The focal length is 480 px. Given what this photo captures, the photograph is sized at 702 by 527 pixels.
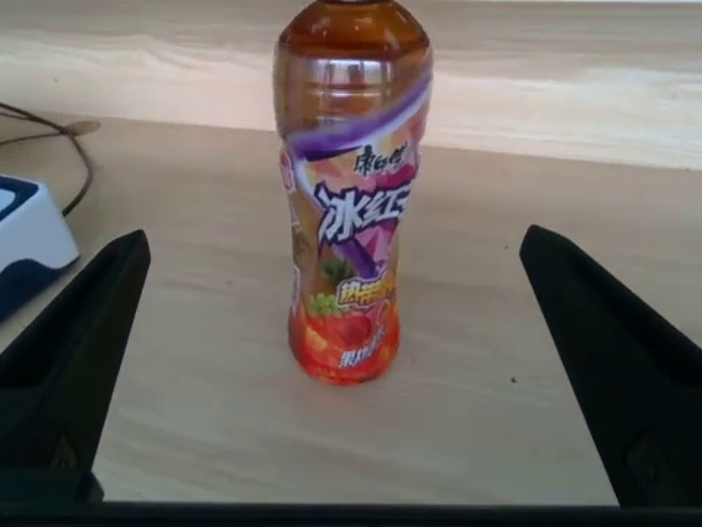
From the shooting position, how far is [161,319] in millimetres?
309

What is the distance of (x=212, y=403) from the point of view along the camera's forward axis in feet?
0.86

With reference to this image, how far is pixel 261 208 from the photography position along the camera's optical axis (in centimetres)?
41.4

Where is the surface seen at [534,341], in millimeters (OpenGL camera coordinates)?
(110, -47, -302)

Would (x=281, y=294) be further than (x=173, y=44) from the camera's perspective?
No

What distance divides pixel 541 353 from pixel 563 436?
0.05 m

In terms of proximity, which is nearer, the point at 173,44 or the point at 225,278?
the point at 225,278

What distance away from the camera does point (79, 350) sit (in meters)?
0.08

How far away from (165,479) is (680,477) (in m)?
0.22

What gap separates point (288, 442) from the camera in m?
0.25

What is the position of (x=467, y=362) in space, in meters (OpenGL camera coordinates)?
(0.067, -0.058, -0.289)

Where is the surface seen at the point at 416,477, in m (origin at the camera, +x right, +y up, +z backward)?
(0.031, -0.103, -0.235)

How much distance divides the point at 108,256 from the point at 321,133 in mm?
95

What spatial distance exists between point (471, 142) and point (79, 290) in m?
0.45

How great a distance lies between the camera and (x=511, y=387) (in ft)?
0.91

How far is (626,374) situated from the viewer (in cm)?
9.2

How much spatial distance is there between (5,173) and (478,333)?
0.49m

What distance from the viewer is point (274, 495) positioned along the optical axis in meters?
0.22

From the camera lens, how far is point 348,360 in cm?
25.3

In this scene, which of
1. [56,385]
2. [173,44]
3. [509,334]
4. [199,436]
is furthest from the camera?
[173,44]

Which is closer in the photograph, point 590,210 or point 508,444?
point 508,444

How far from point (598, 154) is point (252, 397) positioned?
1.267ft

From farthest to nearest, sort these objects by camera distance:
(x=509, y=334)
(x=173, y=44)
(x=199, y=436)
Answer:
(x=173, y=44) > (x=509, y=334) > (x=199, y=436)
